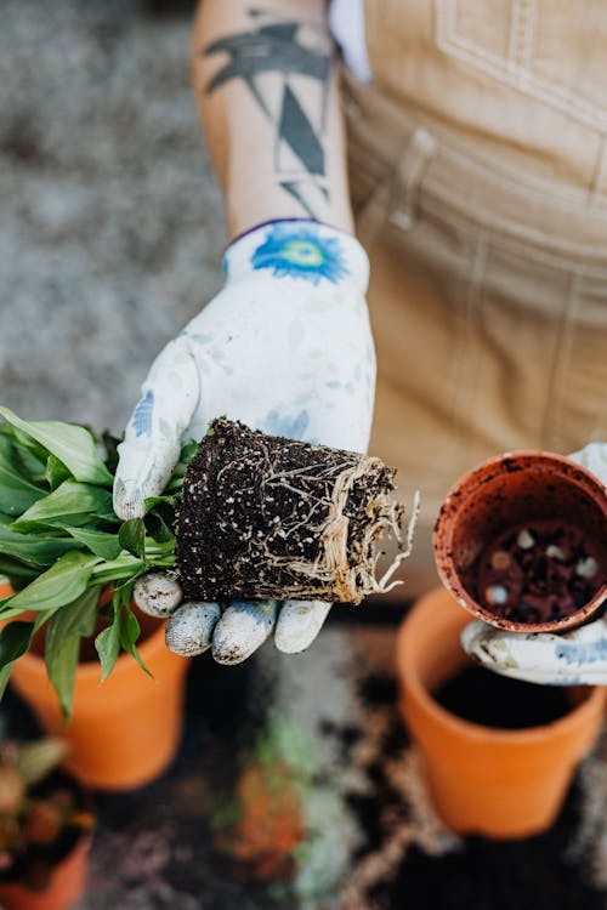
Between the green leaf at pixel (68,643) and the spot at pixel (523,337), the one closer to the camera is the green leaf at pixel (68,643).
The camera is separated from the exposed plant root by 56.1 centimetres.
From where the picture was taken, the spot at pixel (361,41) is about 65.3 centimetres away.
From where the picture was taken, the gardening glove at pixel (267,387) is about 61.0 centimetres away.
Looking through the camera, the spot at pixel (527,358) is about 69.3 centimetres away.
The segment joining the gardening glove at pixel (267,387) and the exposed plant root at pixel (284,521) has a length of 7.4 centimetres.
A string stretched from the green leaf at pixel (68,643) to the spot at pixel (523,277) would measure 26.8 centimetres.
